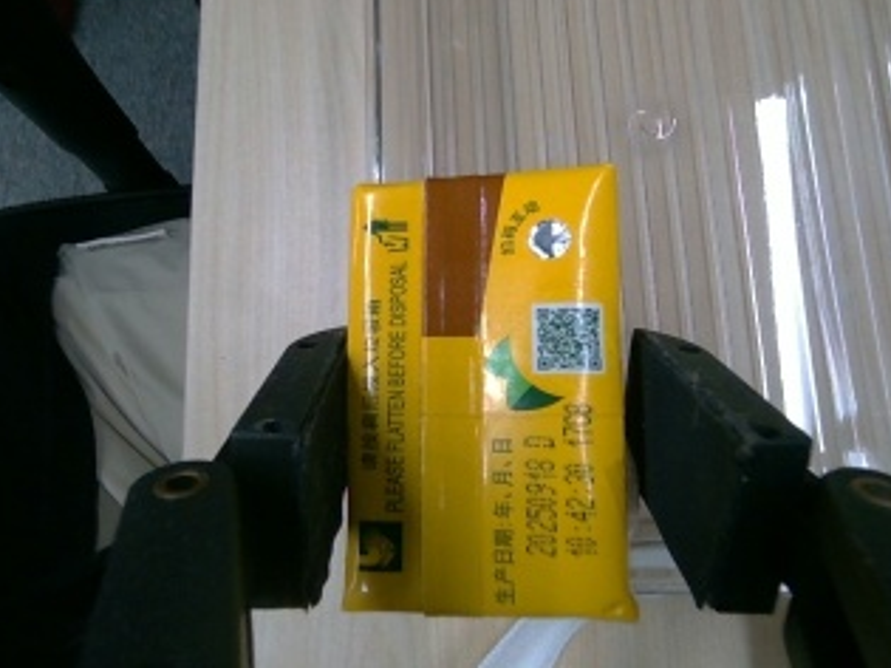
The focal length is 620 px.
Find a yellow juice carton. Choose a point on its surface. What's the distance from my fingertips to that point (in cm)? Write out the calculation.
Where the fingertips would meet: pixel (477, 375), depth ≈ 11.2 cm
Yellow juice carton: pixel (485, 505), depth ≈ 8.7 cm
Ahead = object depth - fingertip depth = 8.7 - 11.2 = -2.5 cm
Right of the fingertips ≈ -0.1 cm
Down from the fingertips ≈ 1.6 cm
Total distance = √(ahead² + right² + down²) = √((-2.5)² + (-0.1)² + 1.6²) = 3.0 cm
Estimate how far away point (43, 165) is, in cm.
103.8
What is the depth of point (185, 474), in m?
0.068
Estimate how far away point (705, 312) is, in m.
0.193
